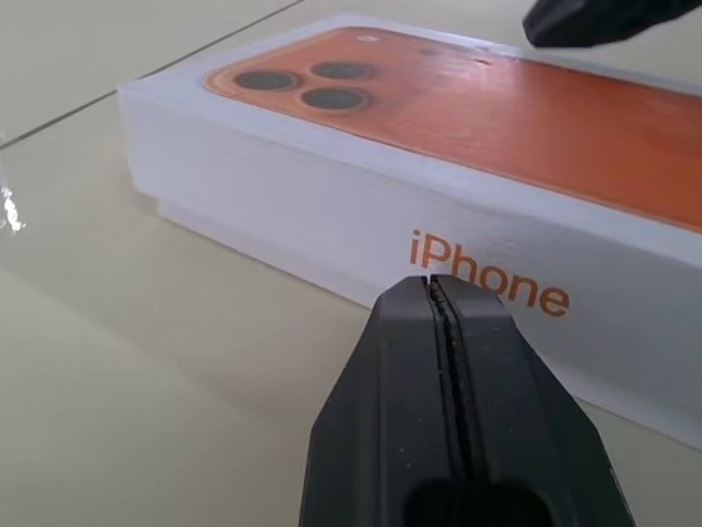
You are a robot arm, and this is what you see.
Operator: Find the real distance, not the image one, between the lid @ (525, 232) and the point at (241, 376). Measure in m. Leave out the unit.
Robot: 0.063
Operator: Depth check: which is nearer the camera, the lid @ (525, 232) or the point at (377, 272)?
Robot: lid @ (525, 232)
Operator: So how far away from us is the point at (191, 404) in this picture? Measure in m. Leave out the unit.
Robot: 0.118
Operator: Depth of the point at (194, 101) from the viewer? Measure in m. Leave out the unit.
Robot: 0.133
